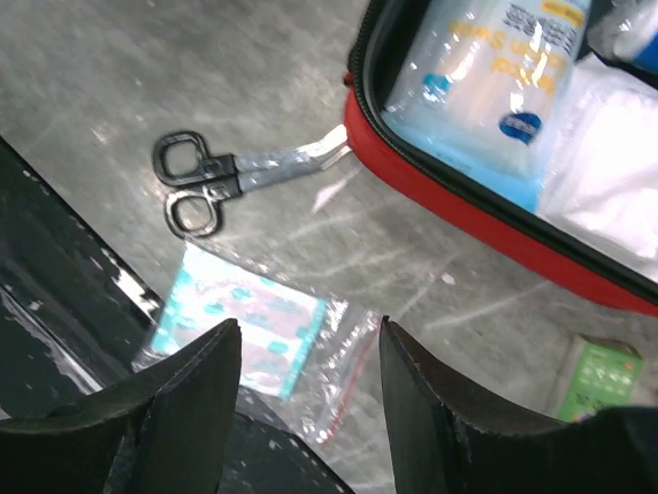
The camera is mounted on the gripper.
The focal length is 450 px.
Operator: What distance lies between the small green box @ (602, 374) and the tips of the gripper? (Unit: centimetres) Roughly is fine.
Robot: Approx. 20 centimetres
